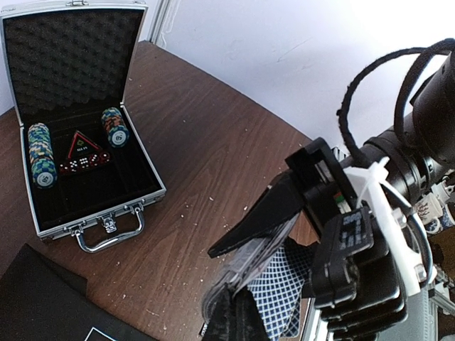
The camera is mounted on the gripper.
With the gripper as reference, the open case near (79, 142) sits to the left.
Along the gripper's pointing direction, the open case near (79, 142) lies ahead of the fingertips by 281 millimetres.
